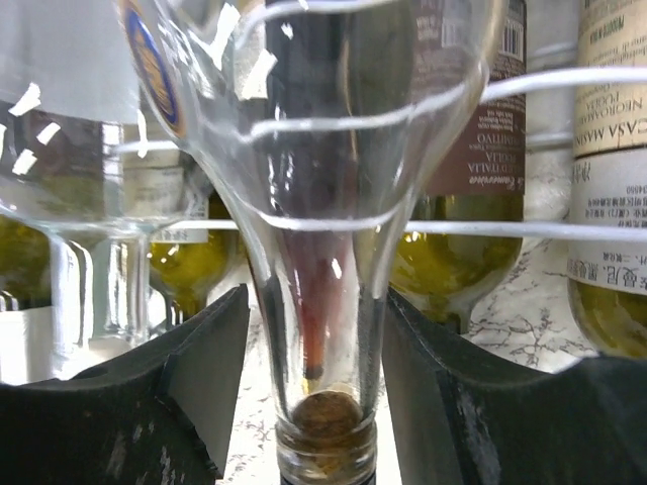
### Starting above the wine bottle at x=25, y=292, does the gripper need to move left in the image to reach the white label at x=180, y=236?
no

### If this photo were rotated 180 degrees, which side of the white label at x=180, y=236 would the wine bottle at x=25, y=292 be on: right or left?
right

